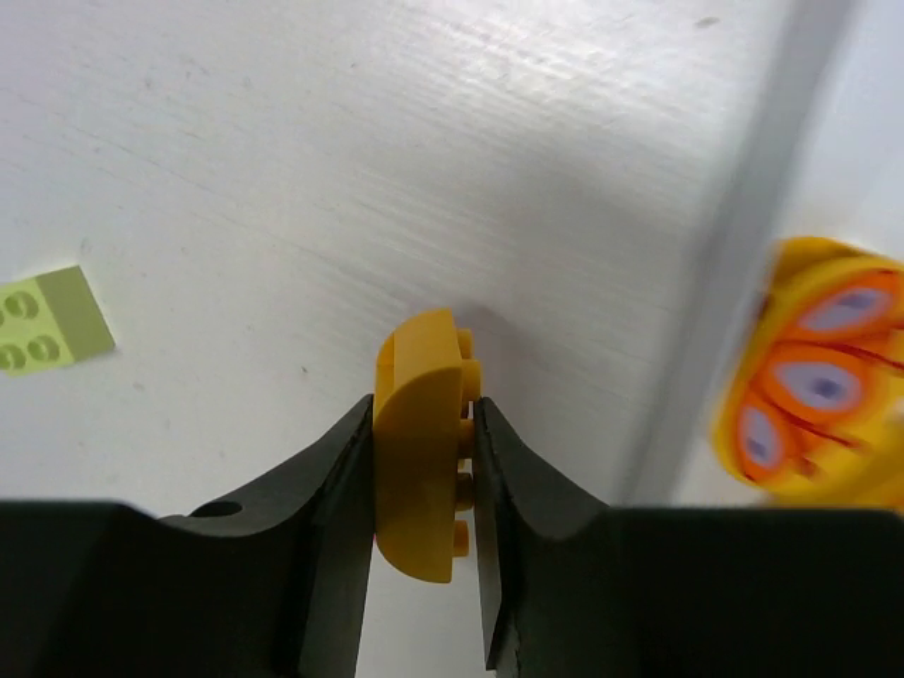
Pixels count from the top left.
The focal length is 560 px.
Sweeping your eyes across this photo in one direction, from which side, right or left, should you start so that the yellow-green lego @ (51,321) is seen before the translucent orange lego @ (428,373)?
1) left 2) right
1) left
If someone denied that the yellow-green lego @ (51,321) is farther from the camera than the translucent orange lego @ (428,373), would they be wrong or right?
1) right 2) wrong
2) wrong
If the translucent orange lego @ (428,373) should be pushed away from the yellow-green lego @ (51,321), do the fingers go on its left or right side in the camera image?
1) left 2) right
1) left
